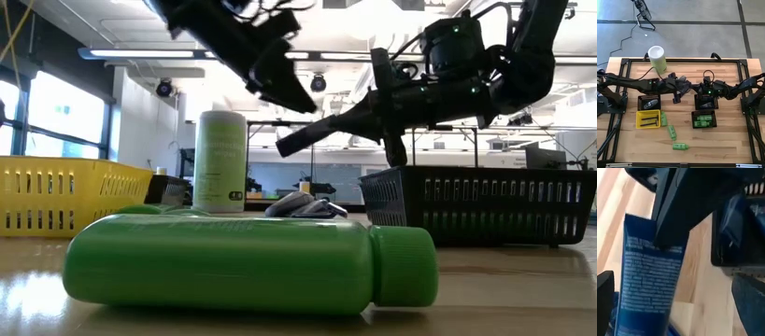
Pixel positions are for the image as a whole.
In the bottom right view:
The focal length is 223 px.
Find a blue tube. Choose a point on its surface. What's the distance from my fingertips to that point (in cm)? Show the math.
Where the fingertips would meet: pixel (674, 286), depth ≈ 11.0 cm
Blue tube: pixel (646, 286), depth ≈ 12.8 cm
Forward = object depth − fingertip depth = 12.8 − 11.0 = 1.8 cm
Right of the fingertips ≈ -1.5 cm
Down from the fingertips ≈ 0.4 cm
Straight-line distance = √(forward² + right² + down²) = √(1.8² + (-1.5)² + 0.4²) = 2.4 cm
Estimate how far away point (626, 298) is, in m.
0.125
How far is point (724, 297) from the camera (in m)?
0.255
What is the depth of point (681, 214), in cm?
13.6
